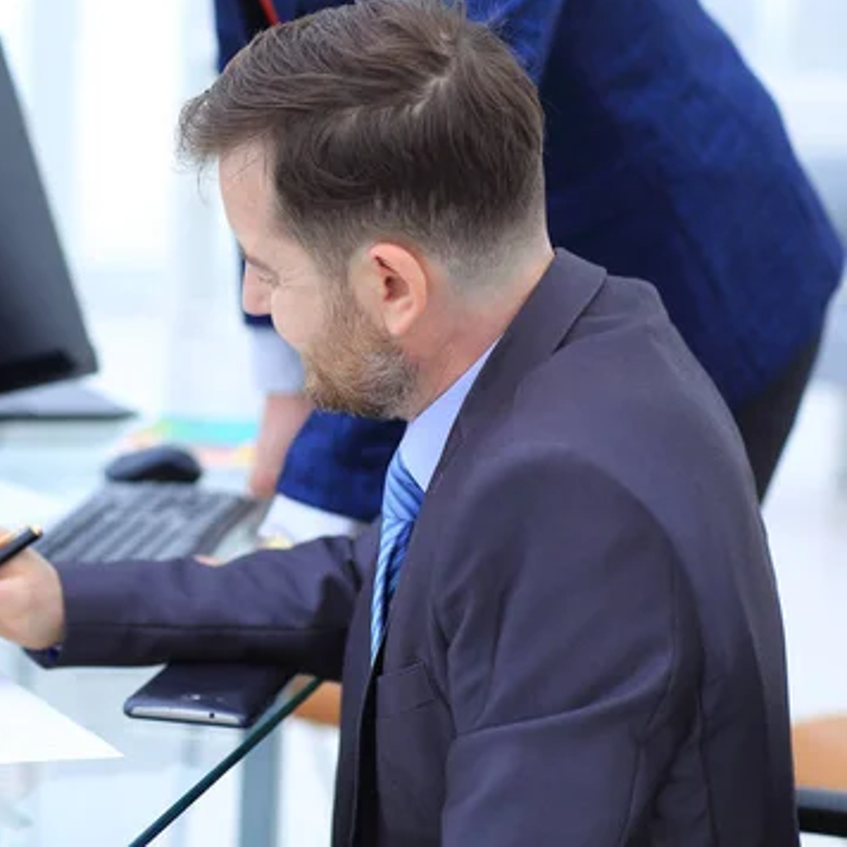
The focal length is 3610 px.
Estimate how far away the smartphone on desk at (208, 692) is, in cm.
247.2
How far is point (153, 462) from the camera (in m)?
3.125
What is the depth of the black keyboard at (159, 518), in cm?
294.3
